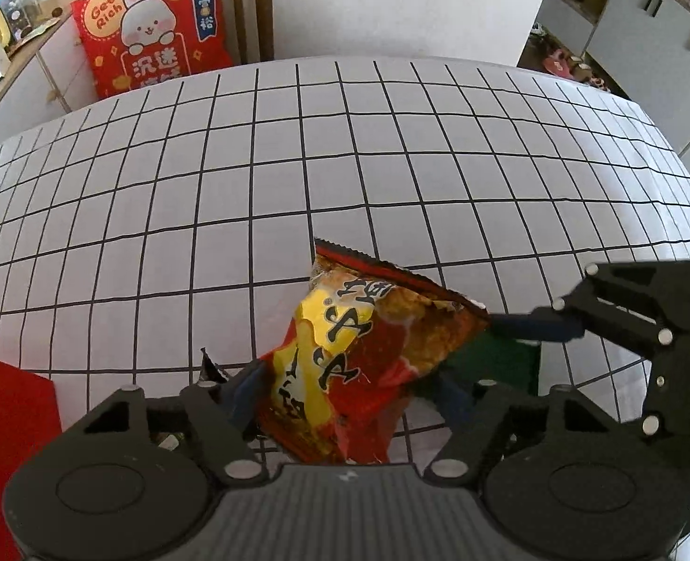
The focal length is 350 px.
The estimated depth of the point at (135,230) from the camera is 212 mm.
The distance from the point at (444,354) to the point at (135,230) is 211 mm.
The point at (247,210) is at a depth of 220 mm.
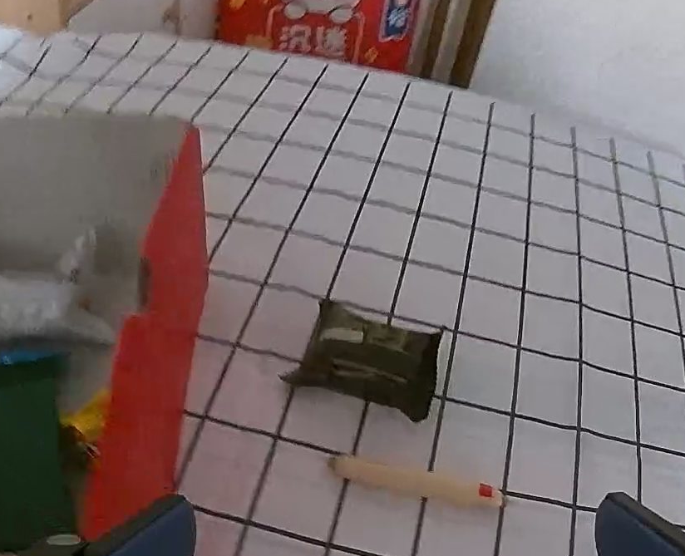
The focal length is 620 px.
The estimated depth of the point at (1,165) from the camera is 300 mm.
The distance from the point at (155,21) to the point at (628,280) is 710 mm.
The point at (628,280) is at a depth of 396 mm.
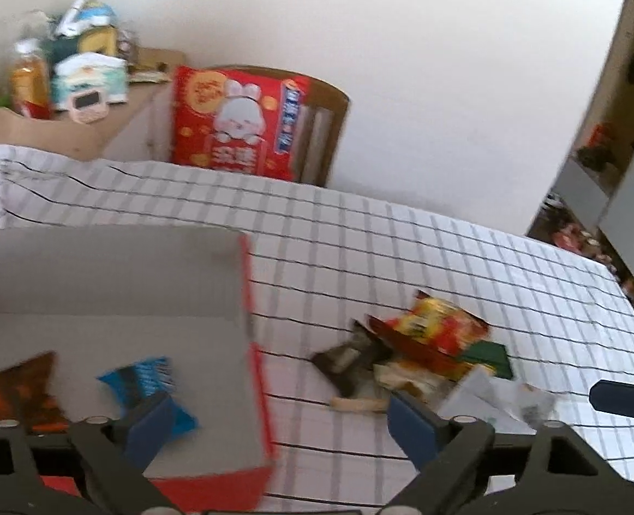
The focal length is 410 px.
The estimated depth of the point at (135,301) from the camera is 367 mm.
The distance from the point at (498,282) to the point at (442,402) is 254 mm.
The point at (442,402) is at a depth of 376 mm.
